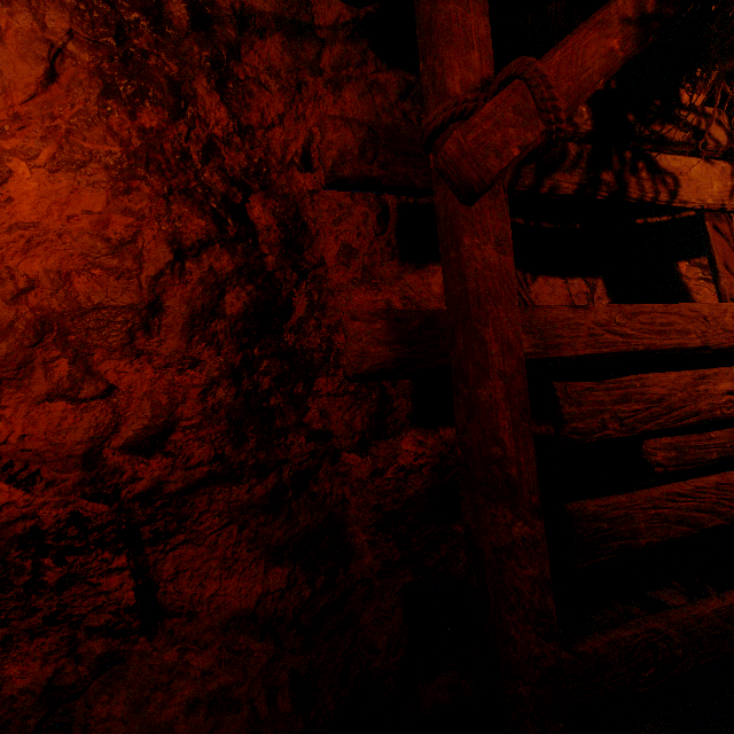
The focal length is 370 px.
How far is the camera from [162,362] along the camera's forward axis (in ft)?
4.75

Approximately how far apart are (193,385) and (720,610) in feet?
8.03

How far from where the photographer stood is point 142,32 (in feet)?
5.19

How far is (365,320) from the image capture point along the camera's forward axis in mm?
1279

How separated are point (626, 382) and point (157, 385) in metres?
1.94

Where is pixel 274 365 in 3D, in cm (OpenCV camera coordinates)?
(-41, -1, 162)

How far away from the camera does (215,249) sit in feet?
5.09

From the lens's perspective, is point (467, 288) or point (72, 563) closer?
point (467, 288)

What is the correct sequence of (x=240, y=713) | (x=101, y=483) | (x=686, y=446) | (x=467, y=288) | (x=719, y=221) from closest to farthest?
(x=467, y=288), (x=101, y=483), (x=240, y=713), (x=686, y=446), (x=719, y=221)

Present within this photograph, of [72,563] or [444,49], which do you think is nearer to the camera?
[444,49]

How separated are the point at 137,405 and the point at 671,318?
228 cm

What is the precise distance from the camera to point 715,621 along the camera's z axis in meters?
1.58

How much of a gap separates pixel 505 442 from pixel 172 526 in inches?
50.8

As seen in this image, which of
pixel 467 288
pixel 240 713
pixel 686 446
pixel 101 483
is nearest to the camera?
pixel 467 288

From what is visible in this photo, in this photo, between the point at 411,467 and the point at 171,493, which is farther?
the point at 411,467

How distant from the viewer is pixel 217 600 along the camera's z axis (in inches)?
58.2

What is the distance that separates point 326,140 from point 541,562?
1594 mm

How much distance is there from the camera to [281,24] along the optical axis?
1.74 m

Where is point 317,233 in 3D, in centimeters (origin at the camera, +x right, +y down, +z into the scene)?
(-24, -63, 173)

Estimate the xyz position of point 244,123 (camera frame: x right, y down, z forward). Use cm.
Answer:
(-55, -110, 165)

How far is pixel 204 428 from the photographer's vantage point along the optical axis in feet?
4.88

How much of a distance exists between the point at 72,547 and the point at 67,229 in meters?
1.19

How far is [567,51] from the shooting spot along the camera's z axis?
115cm
